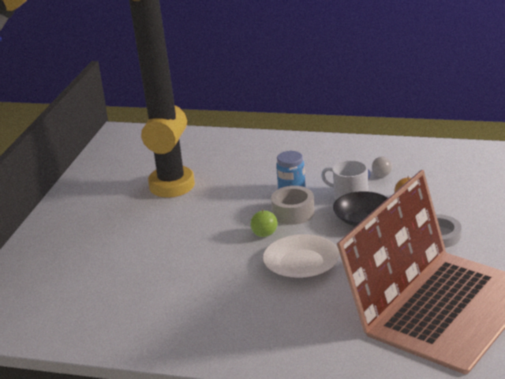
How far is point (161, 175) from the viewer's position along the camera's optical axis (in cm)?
254.9

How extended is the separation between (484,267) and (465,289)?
0.09 m

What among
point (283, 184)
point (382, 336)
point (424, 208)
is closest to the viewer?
point (382, 336)

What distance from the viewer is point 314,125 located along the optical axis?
4.79 meters

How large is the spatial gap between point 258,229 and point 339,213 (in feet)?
0.68

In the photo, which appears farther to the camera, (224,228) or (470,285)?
(224,228)

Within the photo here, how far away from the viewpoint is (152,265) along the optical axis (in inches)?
90.18

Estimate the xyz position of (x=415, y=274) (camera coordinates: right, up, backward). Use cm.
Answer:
(34.9, -18.2, -213.2)

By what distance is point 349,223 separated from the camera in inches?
91.78

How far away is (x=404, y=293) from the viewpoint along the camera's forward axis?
6.896 ft

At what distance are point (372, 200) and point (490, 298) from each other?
0.46m

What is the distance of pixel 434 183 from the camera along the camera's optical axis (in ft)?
8.23

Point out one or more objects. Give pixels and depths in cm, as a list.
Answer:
- ball (381,166): 252.3 cm
- bowl (357,206): 242.6 cm

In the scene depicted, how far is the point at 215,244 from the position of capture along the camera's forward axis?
7.699 feet

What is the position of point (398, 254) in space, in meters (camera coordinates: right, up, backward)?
(0.305, -0.136, -2.084)

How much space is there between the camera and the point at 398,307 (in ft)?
6.78

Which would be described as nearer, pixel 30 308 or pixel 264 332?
pixel 264 332

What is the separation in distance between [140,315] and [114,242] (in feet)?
1.00
